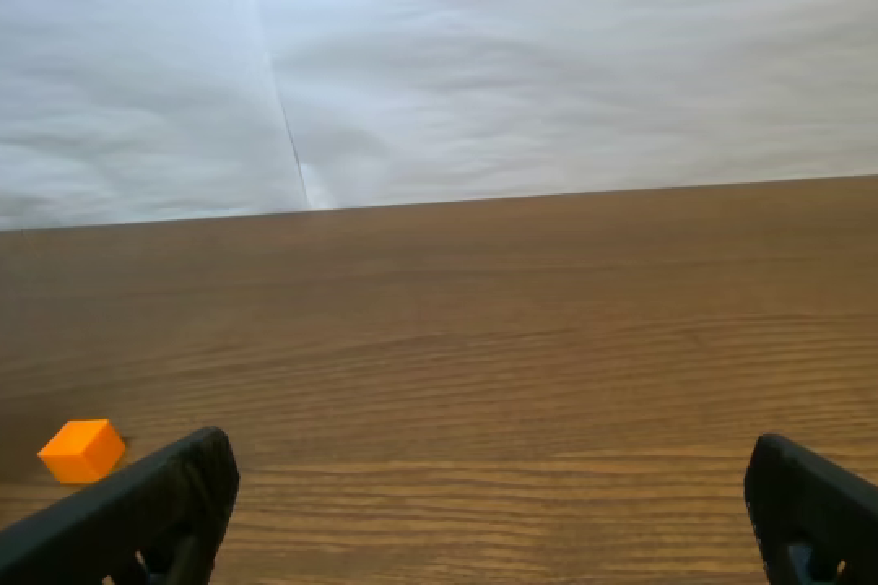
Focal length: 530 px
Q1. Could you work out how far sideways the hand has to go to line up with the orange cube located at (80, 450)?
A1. Left by 0.240 metres.

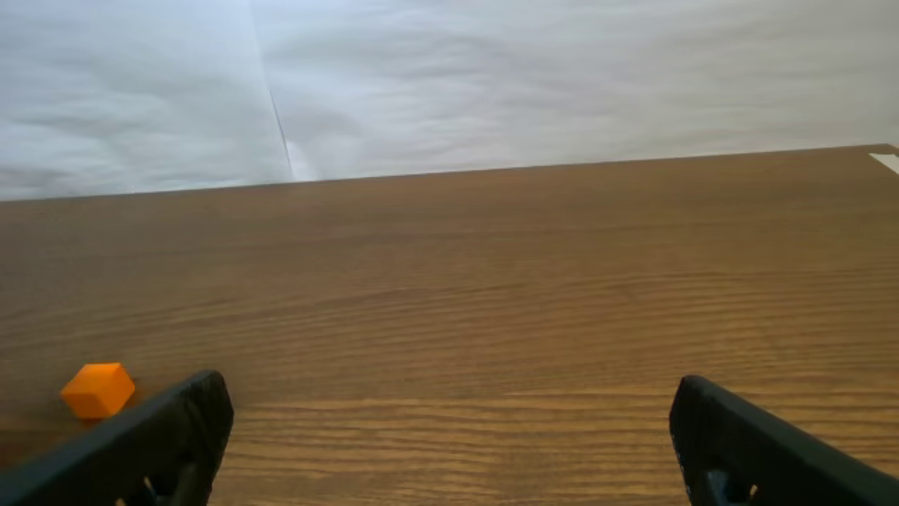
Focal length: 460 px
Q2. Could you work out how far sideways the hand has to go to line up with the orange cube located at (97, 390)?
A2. Left by 0.239 metres.

